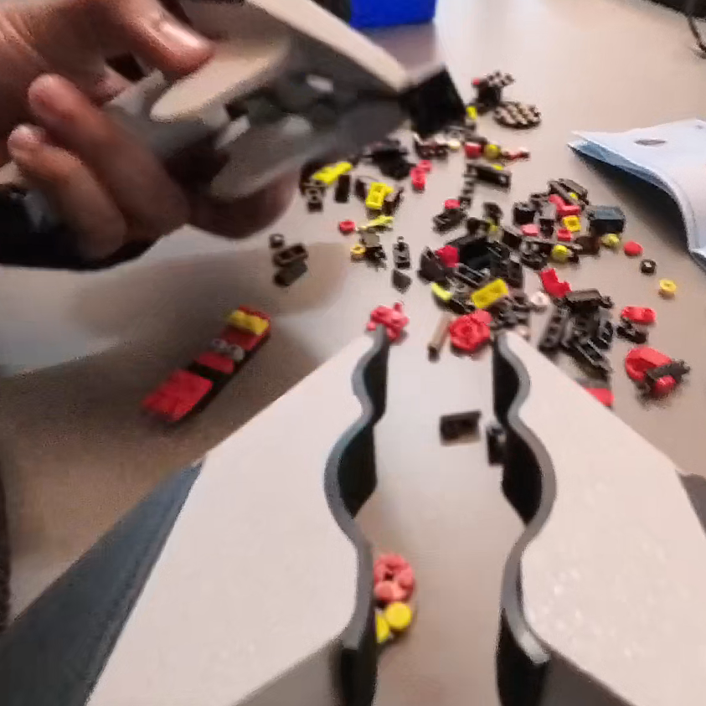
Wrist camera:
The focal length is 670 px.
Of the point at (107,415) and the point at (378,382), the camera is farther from the point at (107,415).
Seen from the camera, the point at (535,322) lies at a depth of 30 cm.
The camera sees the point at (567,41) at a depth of 54 cm.
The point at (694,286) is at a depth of 32 cm.
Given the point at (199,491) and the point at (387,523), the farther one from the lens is the point at (387,523).
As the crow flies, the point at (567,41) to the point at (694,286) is 31 cm.
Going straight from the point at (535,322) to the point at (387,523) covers 13 cm.
